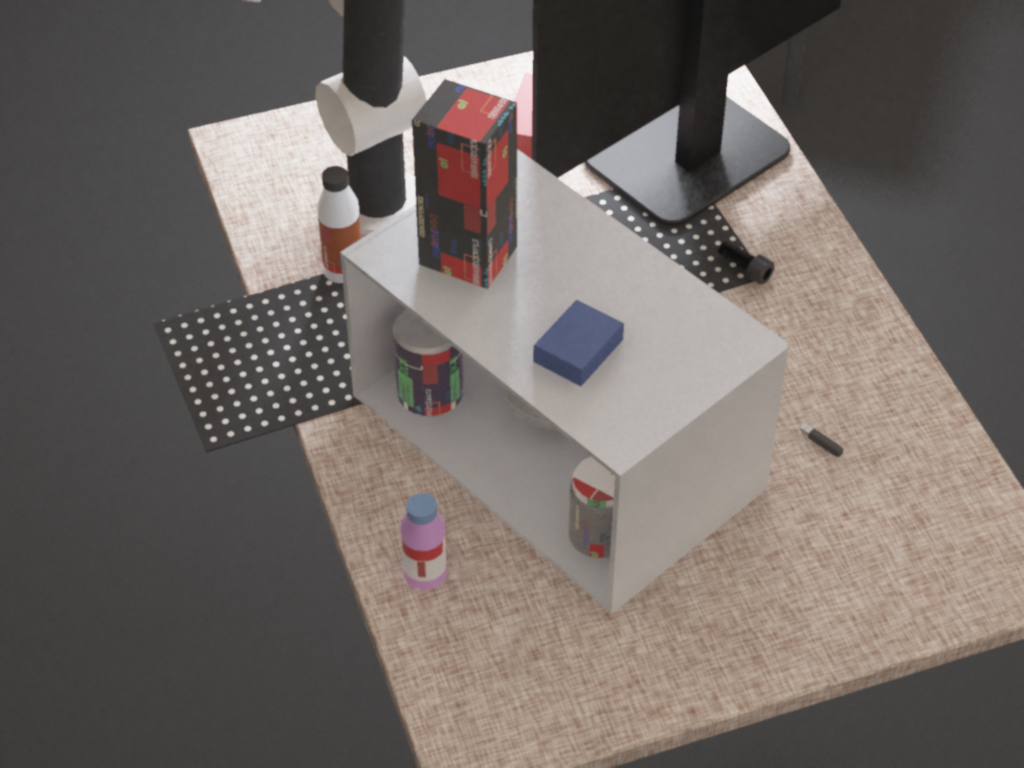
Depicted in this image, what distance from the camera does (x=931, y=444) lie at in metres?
2.194

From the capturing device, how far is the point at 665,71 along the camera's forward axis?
2344 mm

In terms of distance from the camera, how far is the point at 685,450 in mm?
1947

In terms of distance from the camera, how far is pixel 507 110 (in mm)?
1917

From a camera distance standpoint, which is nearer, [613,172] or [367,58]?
[367,58]

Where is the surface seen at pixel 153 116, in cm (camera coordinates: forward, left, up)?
(354.9, 63.0, 47.0)

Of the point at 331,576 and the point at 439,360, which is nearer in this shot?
the point at 439,360

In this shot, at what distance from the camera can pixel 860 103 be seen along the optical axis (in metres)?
3.572

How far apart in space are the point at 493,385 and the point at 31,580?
3.200ft

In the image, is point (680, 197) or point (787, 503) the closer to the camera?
point (787, 503)

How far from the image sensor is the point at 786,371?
2264mm

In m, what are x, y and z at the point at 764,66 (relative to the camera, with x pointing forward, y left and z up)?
(3.638, -0.455, 0.572)

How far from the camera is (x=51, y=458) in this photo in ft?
9.976

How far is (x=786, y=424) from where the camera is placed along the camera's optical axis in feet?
7.261

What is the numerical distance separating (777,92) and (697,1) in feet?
4.417

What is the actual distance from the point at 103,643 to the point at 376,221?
0.823 metres

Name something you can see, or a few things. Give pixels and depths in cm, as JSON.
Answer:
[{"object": "monitor", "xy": [644, 77], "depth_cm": 232.2}, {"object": "box", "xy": [578, 342], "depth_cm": 195.2}]

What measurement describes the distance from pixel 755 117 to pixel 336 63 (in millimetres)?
1301
